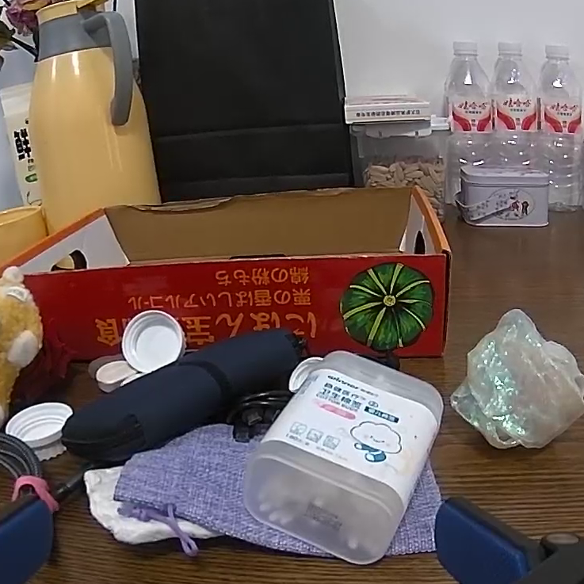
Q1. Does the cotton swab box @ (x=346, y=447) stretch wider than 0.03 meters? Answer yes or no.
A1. Yes

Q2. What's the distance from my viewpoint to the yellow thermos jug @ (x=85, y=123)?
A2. The distance between the lens and the yellow thermos jug @ (x=85, y=123) is 0.582 meters.

